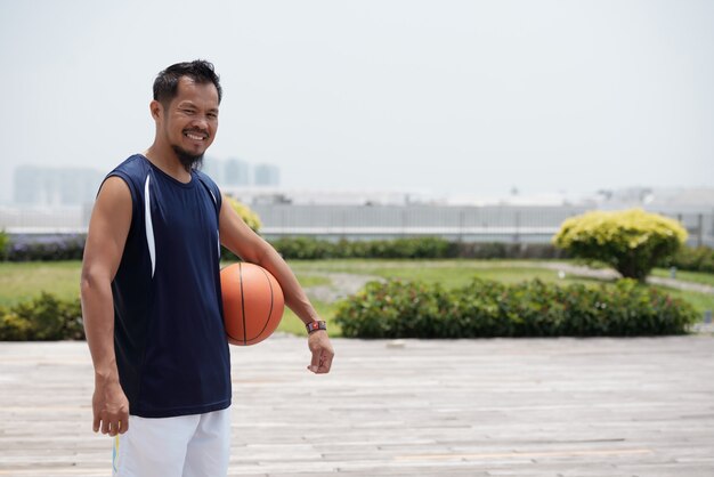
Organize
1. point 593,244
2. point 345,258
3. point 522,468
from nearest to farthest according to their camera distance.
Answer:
point 522,468, point 593,244, point 345,258

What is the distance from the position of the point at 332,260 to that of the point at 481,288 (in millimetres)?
12696

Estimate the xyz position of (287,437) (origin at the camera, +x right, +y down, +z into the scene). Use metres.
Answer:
(-0.44, 1.26, 5.80)

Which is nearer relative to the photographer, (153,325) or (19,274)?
(153,325)

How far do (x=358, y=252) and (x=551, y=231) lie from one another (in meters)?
10.5

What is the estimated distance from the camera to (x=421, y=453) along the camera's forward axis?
5.45 metres

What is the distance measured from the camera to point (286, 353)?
9203mm

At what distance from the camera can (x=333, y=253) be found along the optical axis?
79.3 feet

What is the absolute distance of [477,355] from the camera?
9.17 metres

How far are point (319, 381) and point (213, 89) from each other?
17.0 feet

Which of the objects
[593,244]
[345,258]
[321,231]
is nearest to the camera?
[593,244]

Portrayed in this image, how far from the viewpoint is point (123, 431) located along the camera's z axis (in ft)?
8.44

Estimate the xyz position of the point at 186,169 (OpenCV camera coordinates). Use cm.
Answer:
(-52, -21, 281)

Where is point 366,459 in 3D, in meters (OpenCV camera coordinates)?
(0.06, 1.28, 5.30)

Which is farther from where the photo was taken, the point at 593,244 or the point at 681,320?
the point at 593,244

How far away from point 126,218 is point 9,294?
44.1 feet

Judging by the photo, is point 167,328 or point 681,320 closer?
point 167,328

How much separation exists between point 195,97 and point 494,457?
135 inches

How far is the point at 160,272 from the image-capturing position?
8.71ft

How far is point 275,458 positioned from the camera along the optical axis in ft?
17.4

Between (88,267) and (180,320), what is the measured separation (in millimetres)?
315

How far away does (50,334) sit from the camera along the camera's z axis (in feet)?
32.4

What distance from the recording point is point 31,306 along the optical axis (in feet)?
33.1
